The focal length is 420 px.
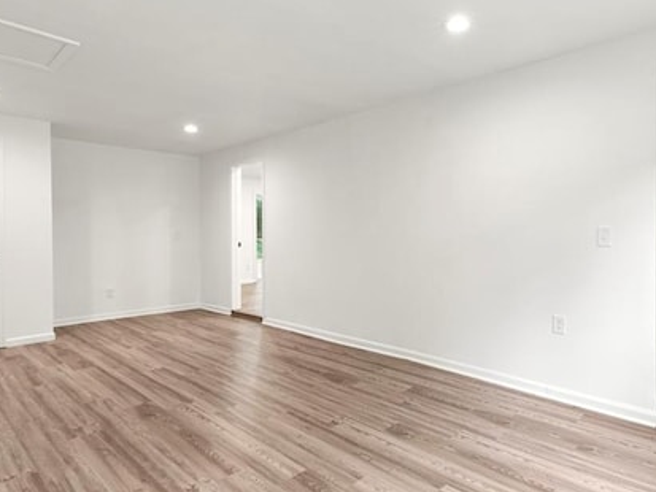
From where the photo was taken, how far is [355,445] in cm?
240

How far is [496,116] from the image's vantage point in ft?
10.3

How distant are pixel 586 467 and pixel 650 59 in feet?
7.93

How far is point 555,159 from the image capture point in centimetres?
281

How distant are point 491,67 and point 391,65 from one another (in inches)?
30.1

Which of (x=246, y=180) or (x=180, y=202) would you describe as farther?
(x=246, y=180)

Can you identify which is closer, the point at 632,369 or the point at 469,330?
the point at 632,369

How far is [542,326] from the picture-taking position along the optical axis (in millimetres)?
2908

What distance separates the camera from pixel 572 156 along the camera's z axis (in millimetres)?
2717

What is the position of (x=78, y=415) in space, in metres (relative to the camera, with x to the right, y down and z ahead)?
(-1.63, 1.12, 3.00)

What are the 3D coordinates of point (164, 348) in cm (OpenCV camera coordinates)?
(-168, 107, 462)

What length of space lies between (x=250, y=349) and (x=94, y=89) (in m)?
2.80

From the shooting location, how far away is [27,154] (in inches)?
193

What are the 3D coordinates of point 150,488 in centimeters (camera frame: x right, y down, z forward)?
(-82, 114, 211)

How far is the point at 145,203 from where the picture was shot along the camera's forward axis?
21.3 feet

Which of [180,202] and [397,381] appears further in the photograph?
[180,202]

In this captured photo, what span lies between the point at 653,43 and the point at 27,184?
5912 mm

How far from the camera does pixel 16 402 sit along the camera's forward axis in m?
3.26

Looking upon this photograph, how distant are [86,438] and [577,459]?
9.12 feet

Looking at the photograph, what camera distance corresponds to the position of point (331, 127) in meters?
4.62

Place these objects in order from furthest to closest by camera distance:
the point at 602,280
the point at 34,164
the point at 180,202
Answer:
the point at 180,202, the point at 34,164, the point at 602,280

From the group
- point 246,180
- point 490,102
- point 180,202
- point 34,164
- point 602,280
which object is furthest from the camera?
point 246,180

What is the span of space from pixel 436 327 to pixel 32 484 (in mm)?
2814
